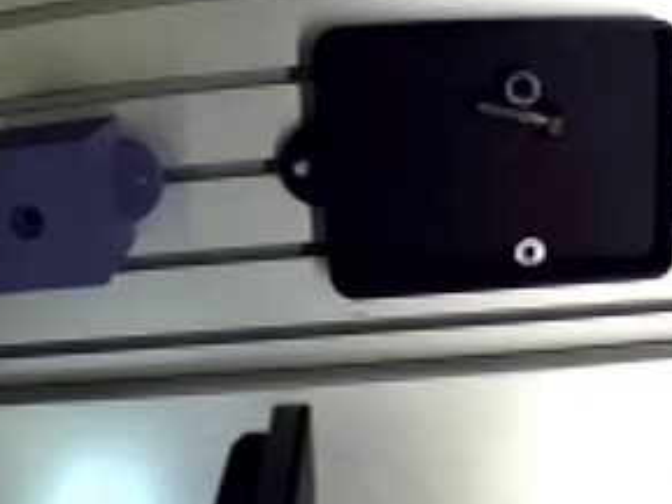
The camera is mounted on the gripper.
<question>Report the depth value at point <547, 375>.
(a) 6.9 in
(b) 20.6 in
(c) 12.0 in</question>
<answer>b</answer>
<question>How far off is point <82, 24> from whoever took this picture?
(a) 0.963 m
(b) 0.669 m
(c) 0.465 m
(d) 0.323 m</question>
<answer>c</answer>
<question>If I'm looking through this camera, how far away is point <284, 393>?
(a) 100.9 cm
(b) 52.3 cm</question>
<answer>b</answer>
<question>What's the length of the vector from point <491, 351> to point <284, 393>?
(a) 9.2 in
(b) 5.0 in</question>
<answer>b</answer>
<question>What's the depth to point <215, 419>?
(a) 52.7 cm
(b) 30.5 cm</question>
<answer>a</answer>
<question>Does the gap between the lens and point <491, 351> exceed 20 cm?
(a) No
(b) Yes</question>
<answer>b</answer>
